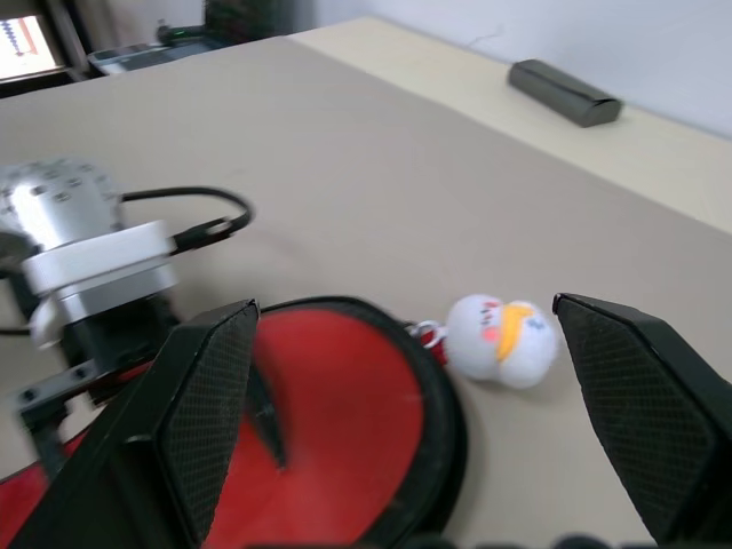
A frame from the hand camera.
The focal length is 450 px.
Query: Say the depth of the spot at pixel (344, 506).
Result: Approximately 21.9 centimeters.
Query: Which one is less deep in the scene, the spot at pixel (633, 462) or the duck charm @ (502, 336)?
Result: The spot at pixel (633, 462).
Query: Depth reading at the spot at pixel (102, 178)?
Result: Approximately 26.1 centimeters.
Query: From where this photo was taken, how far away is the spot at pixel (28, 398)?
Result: Approximately 19.4 centimeters.
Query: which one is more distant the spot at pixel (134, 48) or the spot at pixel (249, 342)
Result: The spot at pixel (134, 48).
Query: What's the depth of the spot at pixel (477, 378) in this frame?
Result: Approximately 28.0 centimeters.
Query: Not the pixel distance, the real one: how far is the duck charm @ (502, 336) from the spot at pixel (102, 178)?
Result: Approximately 25.0 centimeters.
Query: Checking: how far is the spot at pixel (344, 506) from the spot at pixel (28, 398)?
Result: Approximately 15.2 centimeters.
